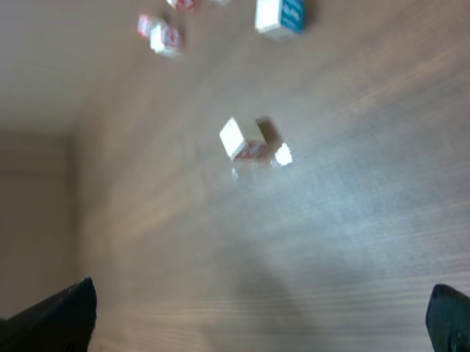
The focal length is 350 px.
How far ahead of your fingertips is the cube located at (x=280, y=13), counting only the way the gripper faces in millimeters? 264 mm.
the move, not forward, that aims the claw at the cube located at (x=280, y=13) in millimeters? Right: 15 mm and up: 74 mm.
